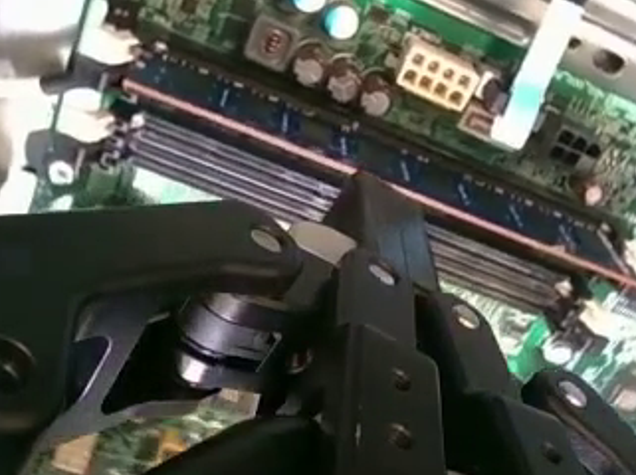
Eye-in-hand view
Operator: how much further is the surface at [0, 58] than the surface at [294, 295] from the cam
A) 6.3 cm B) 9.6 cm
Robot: B) 9.6 cm
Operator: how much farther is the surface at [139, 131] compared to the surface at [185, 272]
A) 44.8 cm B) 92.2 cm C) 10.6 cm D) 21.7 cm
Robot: C) 10.6 cm
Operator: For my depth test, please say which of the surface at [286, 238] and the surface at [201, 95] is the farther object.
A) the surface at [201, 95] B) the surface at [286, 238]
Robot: A) the surface at [201, 95]
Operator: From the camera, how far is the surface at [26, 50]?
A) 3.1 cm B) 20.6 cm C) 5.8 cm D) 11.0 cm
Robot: B) 20.6 cm
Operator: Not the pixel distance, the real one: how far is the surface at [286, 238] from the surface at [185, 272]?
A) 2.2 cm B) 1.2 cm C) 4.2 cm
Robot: A) 2.2 cm
